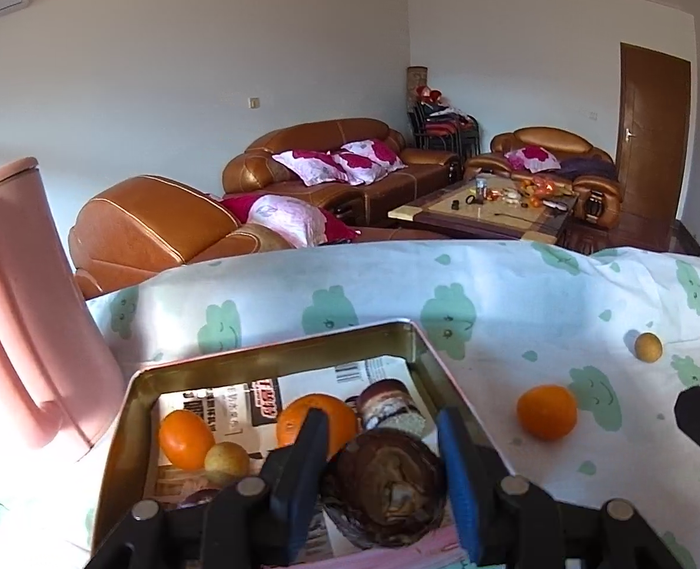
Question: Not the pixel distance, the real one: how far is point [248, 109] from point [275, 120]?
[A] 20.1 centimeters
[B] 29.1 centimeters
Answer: B

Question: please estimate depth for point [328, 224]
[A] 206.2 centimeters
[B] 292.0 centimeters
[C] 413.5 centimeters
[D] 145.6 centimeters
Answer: D

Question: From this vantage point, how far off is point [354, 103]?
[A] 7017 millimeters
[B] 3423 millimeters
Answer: B

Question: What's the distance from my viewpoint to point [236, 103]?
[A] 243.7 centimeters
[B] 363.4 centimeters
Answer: A

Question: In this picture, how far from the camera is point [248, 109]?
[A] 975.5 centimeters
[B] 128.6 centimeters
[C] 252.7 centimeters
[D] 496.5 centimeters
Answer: C

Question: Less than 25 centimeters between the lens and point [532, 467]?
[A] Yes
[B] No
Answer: A

